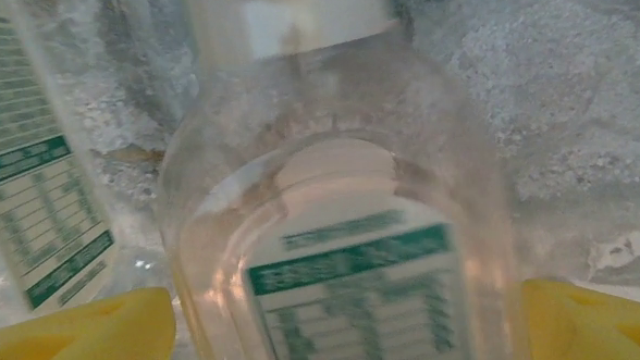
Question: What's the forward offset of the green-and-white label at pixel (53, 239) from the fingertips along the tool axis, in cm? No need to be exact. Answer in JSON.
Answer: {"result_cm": 3}

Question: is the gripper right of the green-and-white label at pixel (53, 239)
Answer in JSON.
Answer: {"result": true}

